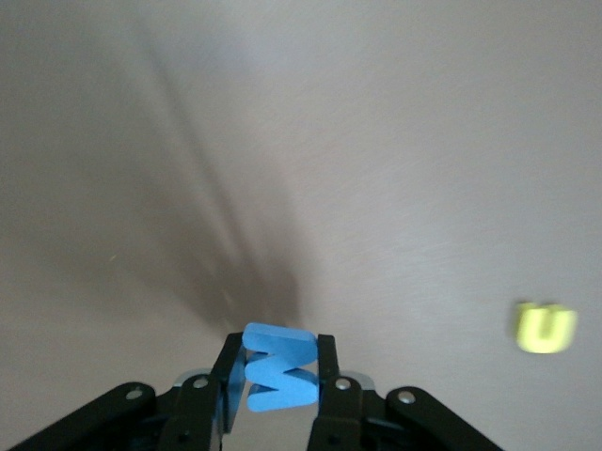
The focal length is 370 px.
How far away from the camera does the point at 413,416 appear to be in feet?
0.330

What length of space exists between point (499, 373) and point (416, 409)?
0.396ft

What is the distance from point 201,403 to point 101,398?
0.031 metres

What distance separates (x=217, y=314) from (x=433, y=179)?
0.123 meters

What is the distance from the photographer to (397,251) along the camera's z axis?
0.179 meters

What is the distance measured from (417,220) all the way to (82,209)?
15.7 cm

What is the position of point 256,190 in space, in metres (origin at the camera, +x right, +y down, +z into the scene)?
(-0.022, -0.018, 0.170)

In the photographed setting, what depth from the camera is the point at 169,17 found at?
153 mm

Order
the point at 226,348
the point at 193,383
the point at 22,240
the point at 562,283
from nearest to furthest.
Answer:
the point at 193,383 < the point at 226,348 < the point at 22,240 < the point at 562,283

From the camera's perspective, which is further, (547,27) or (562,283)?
(562,283)

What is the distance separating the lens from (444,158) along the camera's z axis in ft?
0.565

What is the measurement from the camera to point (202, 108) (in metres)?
0.161

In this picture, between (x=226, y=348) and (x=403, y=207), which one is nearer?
(x=226, y=348)

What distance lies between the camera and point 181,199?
16.8 cm

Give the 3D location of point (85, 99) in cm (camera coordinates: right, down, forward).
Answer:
(-9.5, -5.7, 15.7)

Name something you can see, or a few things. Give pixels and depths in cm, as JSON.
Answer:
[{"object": "blue letter", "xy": [278, 369], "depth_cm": 15.0}]

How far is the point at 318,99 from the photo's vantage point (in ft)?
0.537

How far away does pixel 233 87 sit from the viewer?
16.0 cm
